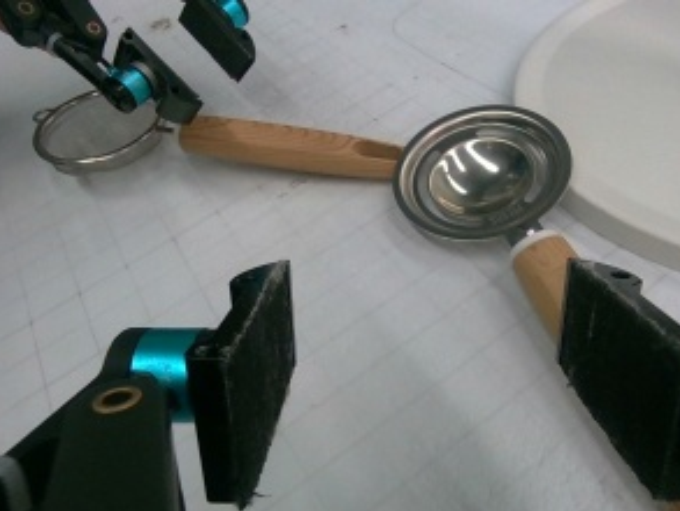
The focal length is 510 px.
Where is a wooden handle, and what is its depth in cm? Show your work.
Pixel: (265, 145)
Opposite edges: (182, 131), (396, 164)
Size in pixels = √((396 − 182)² + (164 − 131)²) = 217 px
True size ≈ 10.8 cm
Distance from the camera = focal length × true size / size in pixels = 510 × 10.8 / 217 = 25.4 cm
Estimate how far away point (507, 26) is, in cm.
29.4
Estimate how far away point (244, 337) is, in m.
0.077
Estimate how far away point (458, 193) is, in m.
0.210
